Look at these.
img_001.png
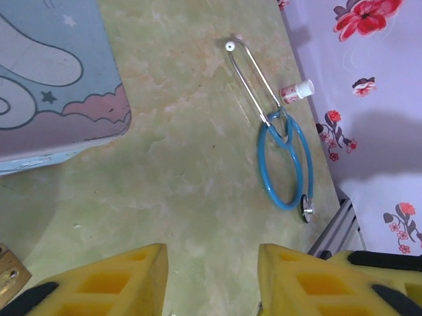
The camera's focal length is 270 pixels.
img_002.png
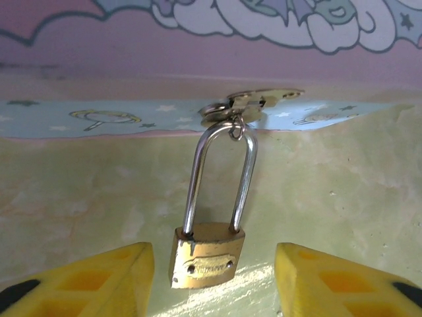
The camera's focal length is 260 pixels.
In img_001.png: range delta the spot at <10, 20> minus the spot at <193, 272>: -5.4 in
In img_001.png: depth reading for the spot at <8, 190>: 6.1 in
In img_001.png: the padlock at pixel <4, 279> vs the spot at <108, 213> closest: the padlock at pixel <4, 279>
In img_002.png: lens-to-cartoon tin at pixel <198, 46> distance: 2.1 in
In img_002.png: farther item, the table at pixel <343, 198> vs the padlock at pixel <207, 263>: the table
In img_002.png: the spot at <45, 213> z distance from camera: 4.1 in
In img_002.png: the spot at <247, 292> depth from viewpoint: 5.1 in
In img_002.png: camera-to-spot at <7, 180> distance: 3.9 in
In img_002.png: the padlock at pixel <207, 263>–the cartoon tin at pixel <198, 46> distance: 3.3 in
